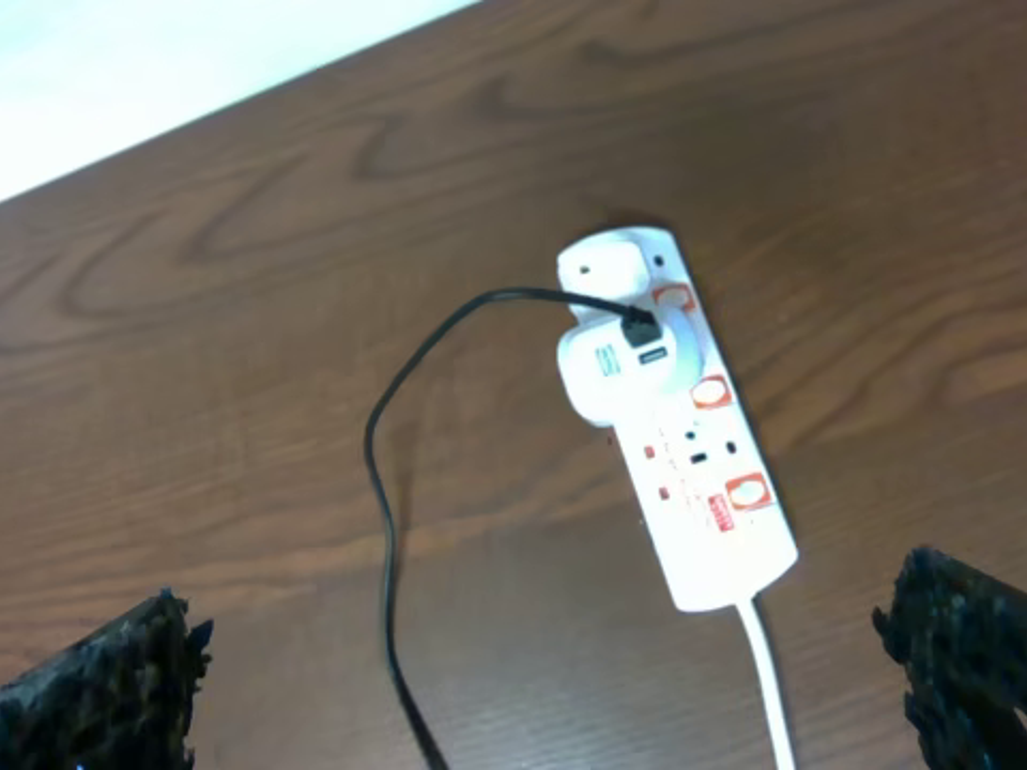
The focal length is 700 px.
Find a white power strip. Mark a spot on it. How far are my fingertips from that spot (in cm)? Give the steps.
Where the fingertips would meet: pixel (514, 637), depth ≈ 9.5 cm
White power strip: pixel (647, 383), depth ≈ 33.6 cm
Ahead = object depth - fingertip depth = 33.6 - 9.5 = 24.1 cm
Right of the fingertips ≈ 6.4 cm
Down from the fingertips ≈ -3.4 cm
Distance = √(ahead² + right² + down²) = √(24.1² + 6.4² + (-3.4)²) = 25.2 cm
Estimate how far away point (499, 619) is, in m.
0.38
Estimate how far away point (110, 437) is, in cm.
46.2
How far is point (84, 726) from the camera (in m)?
0.07
